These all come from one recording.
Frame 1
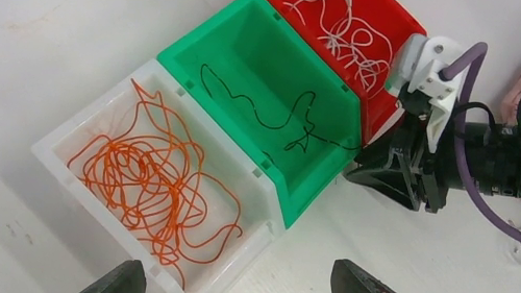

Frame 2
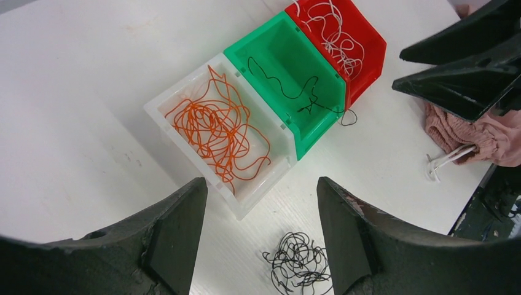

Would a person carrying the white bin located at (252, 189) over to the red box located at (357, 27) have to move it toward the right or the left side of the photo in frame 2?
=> right
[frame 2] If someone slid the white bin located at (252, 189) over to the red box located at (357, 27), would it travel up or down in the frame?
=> up
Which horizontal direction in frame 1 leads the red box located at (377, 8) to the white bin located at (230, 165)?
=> left
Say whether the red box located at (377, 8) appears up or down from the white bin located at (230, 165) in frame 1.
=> up
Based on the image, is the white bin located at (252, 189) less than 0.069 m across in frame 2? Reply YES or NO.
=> NO
